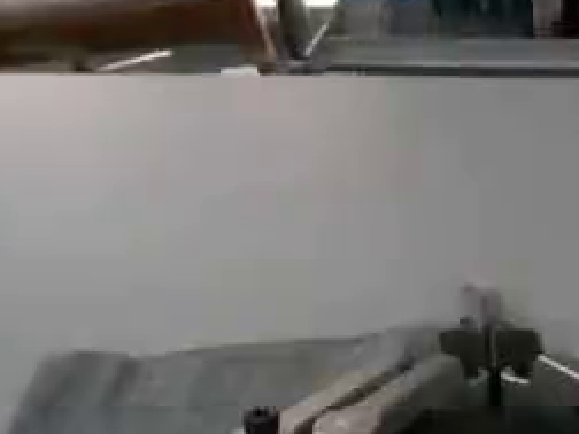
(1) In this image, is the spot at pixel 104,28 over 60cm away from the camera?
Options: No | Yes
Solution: Yes
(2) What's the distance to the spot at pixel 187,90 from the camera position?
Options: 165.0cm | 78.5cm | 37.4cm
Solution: 37.4cm
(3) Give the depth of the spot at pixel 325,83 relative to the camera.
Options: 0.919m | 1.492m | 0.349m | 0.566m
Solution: 0.349m
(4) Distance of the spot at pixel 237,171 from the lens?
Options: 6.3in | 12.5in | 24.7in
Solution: 12.5in
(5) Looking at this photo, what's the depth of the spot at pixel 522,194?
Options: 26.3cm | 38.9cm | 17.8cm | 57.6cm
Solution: 26.3cm
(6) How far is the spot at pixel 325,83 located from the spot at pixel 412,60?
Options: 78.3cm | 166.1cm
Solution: 78.3cm
